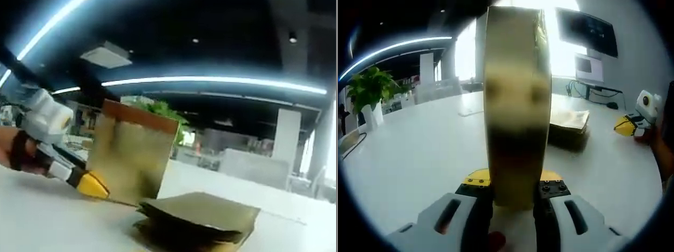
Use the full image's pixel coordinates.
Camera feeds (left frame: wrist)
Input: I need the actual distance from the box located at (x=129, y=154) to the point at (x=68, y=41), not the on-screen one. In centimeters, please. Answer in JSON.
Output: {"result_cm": 444.2}
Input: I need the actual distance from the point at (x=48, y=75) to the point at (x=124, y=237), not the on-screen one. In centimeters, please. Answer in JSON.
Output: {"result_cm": 634.5}
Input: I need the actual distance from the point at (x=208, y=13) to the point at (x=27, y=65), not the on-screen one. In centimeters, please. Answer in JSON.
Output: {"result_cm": 508.5}
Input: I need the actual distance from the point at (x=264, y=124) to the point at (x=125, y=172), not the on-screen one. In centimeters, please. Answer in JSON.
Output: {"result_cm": 599.8}
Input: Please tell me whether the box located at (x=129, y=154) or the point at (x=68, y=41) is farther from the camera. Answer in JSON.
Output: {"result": "point at (x=68, y=41)"}
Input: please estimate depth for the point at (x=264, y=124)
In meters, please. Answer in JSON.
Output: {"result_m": 5.502}
